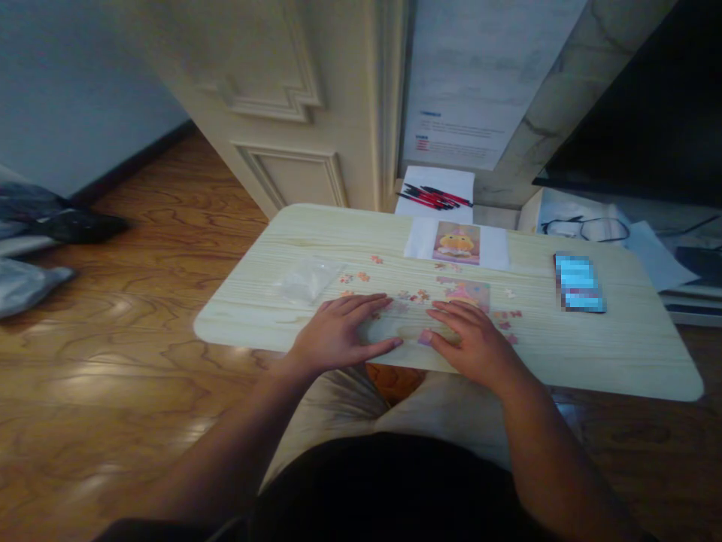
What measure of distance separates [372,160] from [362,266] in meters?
0.531

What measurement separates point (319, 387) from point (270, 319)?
225mm

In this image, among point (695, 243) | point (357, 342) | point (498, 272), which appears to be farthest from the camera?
point (695, 243)

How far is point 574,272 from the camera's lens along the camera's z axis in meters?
0.390

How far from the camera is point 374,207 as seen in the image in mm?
937

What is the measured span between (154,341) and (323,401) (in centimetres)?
100.2

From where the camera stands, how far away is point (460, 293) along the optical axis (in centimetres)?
39.7

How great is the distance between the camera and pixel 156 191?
1.625 m

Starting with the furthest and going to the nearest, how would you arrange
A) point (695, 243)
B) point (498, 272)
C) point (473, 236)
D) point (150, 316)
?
point (150, 316), point (695, 243), point (473, 236), point (498, 272)

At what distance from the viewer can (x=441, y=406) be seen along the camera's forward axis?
0.417 metres

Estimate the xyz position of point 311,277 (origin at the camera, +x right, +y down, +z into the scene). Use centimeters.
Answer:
(-8.0, 1.5, 43.9)

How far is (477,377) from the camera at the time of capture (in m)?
0.259

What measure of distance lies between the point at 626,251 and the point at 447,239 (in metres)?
0.417

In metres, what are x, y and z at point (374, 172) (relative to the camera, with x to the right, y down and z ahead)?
(0.049, -0.427, 0.788)

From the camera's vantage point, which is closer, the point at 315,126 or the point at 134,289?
the point at 315,126

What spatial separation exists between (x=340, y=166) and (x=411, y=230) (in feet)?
1.613

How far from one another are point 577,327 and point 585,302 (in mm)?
60

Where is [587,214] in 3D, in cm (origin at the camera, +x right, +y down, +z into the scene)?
(75.2, -25.2, 65.7)

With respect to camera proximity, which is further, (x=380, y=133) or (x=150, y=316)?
(x=150, y=316)

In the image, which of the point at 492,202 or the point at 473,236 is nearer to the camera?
the point at 473,236

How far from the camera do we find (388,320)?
1.264 ft

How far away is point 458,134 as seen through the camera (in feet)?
2.037

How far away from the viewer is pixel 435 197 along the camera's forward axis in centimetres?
64.4
